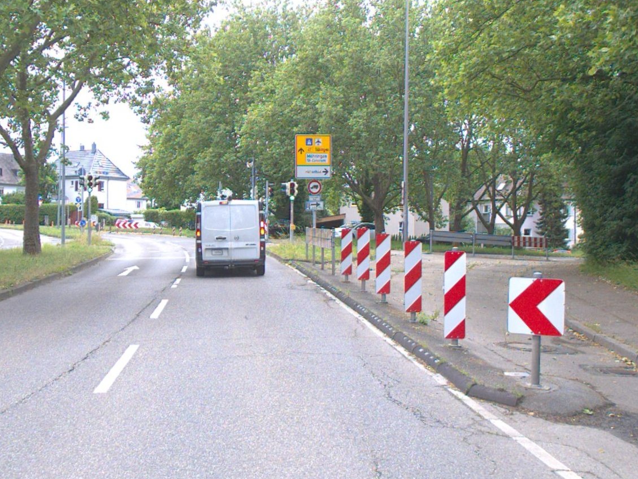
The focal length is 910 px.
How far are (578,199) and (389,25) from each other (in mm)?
29998

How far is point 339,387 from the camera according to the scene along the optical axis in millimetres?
8448

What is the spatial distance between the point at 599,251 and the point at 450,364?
1741cm

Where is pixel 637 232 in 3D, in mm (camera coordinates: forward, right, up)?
(23533, 7967, 187)

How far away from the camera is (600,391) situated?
352 inches

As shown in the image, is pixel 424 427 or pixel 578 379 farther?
pixel 578 379

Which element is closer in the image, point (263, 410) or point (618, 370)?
point (263, 410)

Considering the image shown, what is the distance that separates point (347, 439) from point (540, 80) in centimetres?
2717

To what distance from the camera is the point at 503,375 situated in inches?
349

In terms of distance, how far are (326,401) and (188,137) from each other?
72.5m

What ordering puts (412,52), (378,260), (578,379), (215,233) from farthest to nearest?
(412,52) → (215,233) → (378,260) → (578,379)

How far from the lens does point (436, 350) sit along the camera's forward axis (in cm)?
1046

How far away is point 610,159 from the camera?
2421 cm

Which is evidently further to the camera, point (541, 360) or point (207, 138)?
point (207, 138)

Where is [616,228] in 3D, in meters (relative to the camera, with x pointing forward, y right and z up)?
(23.70, 7.51, 0.28)

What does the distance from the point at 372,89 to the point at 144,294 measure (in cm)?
3609

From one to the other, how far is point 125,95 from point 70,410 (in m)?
30.3

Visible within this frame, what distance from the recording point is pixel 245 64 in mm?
73123

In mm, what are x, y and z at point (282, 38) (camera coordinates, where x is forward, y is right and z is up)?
(72472, -2914, 15316)

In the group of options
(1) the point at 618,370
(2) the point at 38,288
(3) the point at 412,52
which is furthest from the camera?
(3) the point at 412,52

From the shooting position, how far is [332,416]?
7.24 meters

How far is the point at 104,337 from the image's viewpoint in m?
12.0

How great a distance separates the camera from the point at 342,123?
63.5 metres
